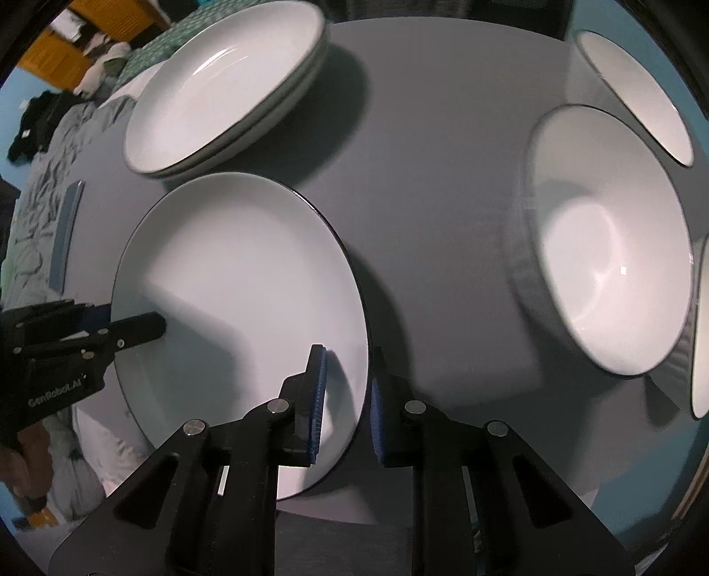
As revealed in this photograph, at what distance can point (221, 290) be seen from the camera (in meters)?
0.133

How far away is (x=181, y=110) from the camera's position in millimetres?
153

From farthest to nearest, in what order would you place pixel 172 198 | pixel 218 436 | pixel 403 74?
pixel 403 74
pixel 172 198
pixel 218 436

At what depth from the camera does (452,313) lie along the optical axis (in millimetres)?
127

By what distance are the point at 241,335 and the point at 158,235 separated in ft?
0.242

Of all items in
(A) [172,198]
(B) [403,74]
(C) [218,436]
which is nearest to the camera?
(C) [218,436]

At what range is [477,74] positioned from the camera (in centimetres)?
12.9

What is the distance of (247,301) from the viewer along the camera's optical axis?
5.11 inches

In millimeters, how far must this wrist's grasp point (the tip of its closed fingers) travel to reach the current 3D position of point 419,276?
55

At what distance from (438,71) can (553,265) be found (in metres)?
0.144

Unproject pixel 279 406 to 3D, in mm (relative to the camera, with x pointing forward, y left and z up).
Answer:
(75, 20, -35)

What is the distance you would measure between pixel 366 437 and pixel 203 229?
13.9 centimetres

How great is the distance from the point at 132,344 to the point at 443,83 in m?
0.252

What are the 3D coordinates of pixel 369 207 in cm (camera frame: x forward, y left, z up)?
(13.8, -1.3, 4.2)

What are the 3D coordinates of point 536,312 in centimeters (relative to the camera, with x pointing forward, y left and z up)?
(11.7, -9.9, -1.3)

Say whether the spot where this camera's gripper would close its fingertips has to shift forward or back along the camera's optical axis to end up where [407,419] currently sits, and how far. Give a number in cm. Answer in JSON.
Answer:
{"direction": "back", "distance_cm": 5.8}

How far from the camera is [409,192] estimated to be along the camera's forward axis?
135 millimetres

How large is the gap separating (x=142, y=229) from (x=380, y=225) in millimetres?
131

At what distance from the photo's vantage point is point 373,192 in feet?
0.455

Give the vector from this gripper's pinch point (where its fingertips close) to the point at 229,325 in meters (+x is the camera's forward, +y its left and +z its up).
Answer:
(0.003, 0.061, 0.017)

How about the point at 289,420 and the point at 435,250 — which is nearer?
the point at 289,420

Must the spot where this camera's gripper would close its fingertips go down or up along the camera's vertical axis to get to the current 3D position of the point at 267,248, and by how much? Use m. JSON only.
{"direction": "up", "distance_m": 0.055}

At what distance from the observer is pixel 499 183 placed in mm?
125

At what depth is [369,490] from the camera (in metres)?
0.125

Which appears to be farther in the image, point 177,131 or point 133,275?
point 177,131

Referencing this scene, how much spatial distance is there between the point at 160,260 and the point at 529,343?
0.677ft

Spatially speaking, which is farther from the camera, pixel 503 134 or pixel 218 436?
pixel 503 134
